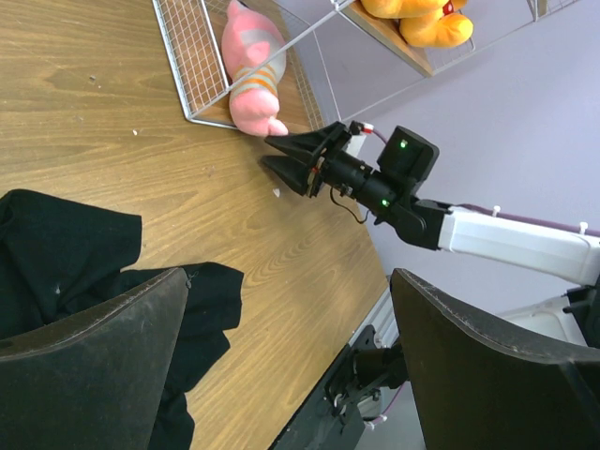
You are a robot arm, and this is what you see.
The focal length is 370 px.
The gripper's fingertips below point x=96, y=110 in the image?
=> Yes.
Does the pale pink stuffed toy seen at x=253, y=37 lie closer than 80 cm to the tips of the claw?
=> yes
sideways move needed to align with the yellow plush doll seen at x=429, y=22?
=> Estimate: 16.4 cm to the right.
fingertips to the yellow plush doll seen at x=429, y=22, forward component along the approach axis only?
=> Around 40.2 cm forward.
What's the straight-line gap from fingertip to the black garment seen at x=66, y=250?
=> About 26.1 cm straight-line.
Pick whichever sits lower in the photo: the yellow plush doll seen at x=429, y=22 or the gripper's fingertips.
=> In the photo, the gripper's fingertips appear lower than the yellow plush doll seen at x=429, y=22.
